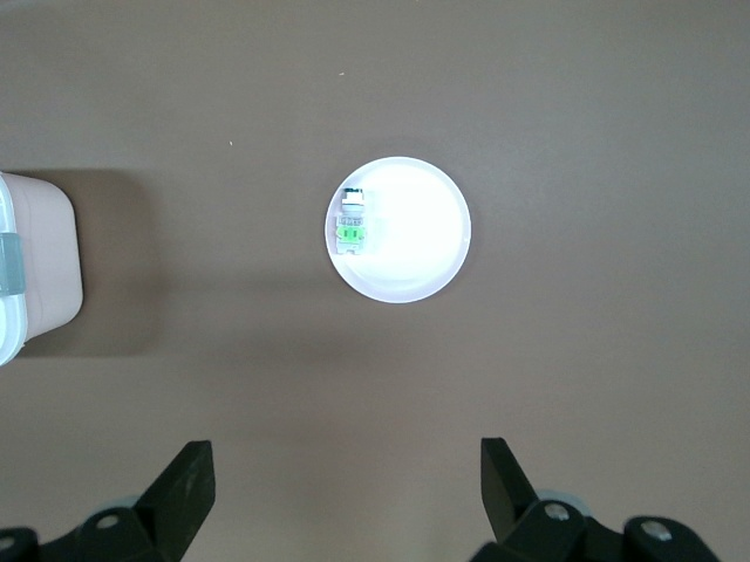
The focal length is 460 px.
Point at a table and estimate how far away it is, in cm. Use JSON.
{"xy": [348, 470], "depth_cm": 64.0}
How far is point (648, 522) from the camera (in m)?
0.10
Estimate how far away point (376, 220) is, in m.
0.59
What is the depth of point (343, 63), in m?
0.56
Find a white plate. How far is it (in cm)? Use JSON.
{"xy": [416, 240], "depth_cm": 58.7}
